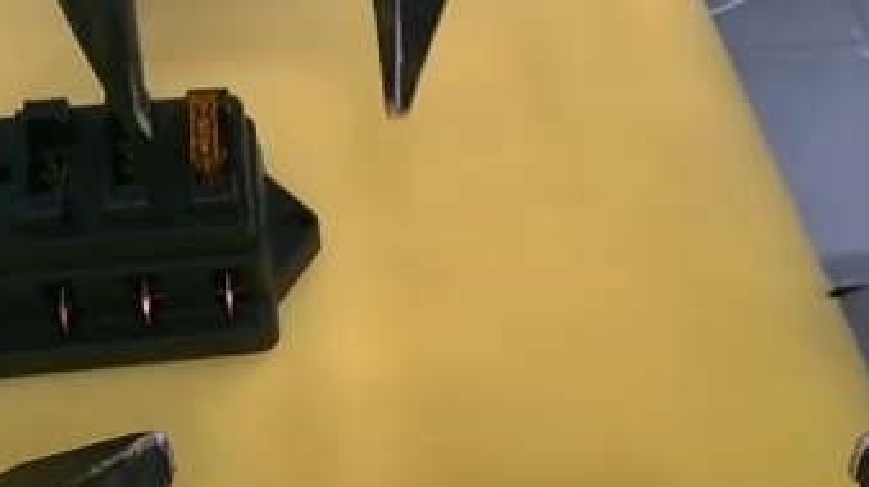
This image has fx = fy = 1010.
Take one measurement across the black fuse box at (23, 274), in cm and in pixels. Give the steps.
Real span ≈ 4.6 cm
Opposite edges: (9, 119), (32, 369)
Span in pixels = √((32 − 9)² + (369 − 119)²) = 251 px
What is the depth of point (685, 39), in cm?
24.7
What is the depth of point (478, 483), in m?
0.18
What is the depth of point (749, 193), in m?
0.22
